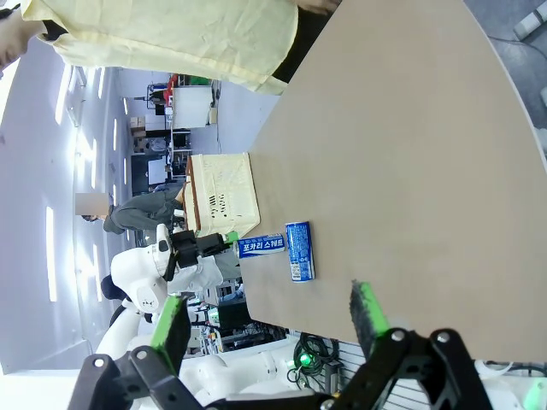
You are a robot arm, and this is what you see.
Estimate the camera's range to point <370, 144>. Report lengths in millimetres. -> 462
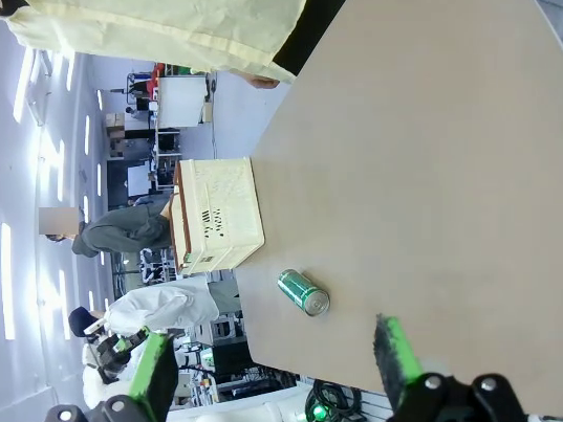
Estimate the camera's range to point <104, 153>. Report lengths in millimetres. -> 4890
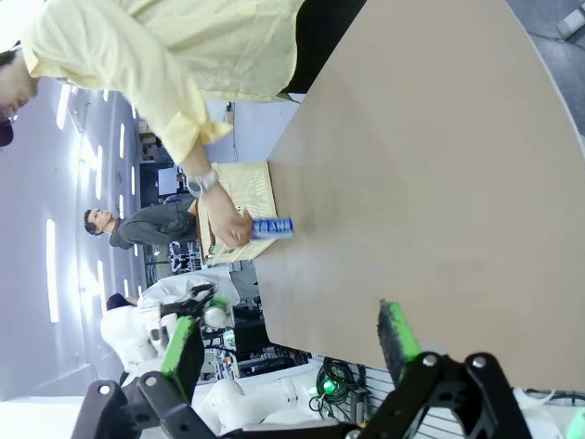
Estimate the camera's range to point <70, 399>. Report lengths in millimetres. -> 1542
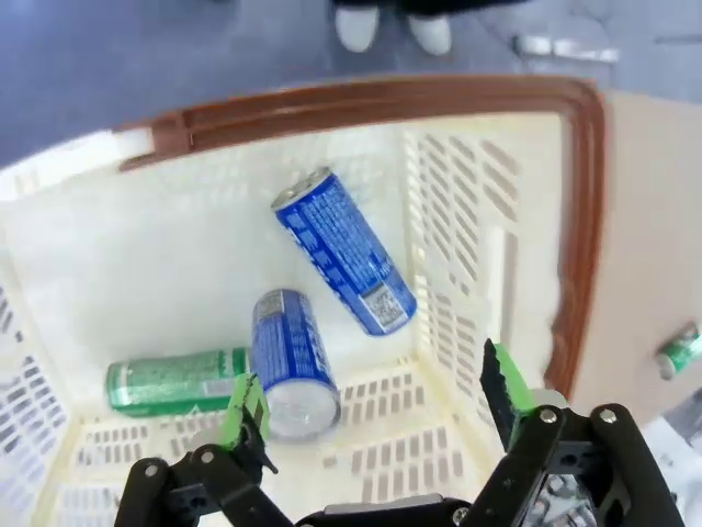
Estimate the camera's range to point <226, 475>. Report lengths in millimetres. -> 87
